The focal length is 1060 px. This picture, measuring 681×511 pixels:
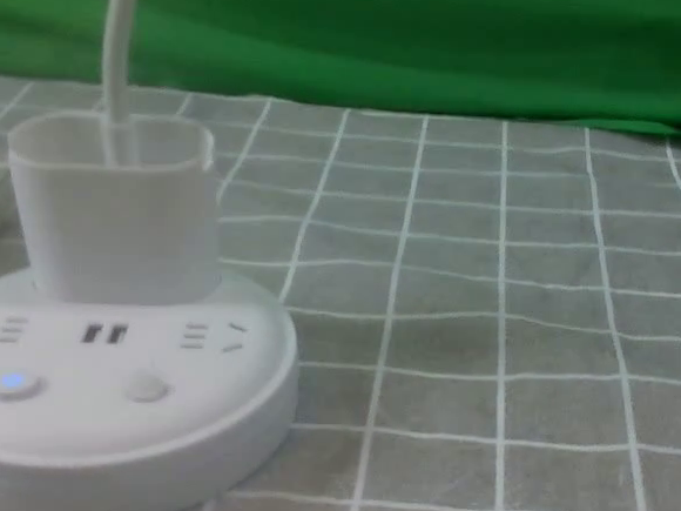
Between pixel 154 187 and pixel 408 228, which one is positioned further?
pixel 408 228

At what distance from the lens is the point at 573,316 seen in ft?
1.495

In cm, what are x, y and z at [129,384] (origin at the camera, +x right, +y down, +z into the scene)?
(-6.9, 4.3, 35.9)

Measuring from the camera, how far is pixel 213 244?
0.412m

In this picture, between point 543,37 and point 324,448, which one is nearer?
point 324,448

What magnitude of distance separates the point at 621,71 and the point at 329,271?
0.882 feet

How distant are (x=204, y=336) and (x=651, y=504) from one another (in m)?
0.168

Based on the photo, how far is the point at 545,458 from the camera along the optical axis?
1.221ft

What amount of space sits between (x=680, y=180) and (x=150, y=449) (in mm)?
362

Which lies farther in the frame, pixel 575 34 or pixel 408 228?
pixel 575 34

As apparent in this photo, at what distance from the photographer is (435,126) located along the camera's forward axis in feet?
2.116

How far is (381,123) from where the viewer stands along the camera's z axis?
647 mm

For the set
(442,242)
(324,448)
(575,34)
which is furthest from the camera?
(575,34)

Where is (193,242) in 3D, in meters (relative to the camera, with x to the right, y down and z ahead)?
(-0.053, -0.004, 0.400)

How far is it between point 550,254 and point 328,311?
0.119 m

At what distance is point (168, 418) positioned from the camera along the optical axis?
347 millimetres

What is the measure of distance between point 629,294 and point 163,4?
14.01 inches

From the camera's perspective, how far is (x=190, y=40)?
67.9cm

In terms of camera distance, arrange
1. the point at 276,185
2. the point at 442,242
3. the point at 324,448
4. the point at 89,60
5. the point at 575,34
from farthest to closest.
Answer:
the point at 89,60 → the point at 575,34 → the point at 276,185 → the point at 442,242 → the point at 324,448

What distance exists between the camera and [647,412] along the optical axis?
15.57 inches

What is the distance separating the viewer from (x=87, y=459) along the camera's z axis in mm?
333

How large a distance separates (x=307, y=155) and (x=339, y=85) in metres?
0.090

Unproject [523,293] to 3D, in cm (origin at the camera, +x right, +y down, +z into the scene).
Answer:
(8.2, 1.7, 47.4)
